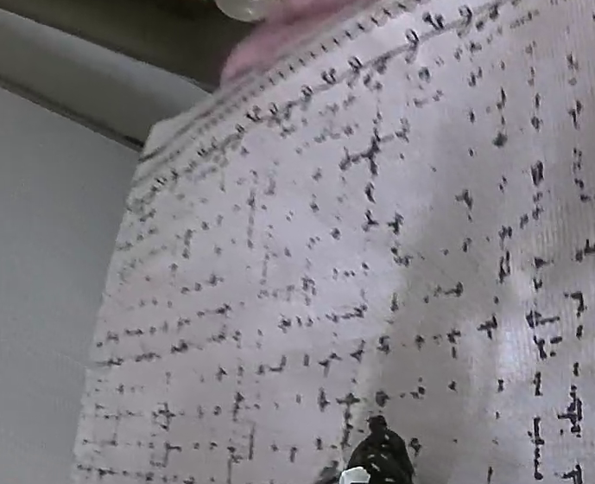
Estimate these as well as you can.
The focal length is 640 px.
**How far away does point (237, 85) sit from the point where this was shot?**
51.3 cm

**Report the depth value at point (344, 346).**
29.9 cm

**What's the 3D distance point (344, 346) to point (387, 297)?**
3.2 cm

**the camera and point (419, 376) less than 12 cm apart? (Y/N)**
N

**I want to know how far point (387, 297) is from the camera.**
28.9 cm

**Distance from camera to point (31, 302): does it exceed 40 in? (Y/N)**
Y

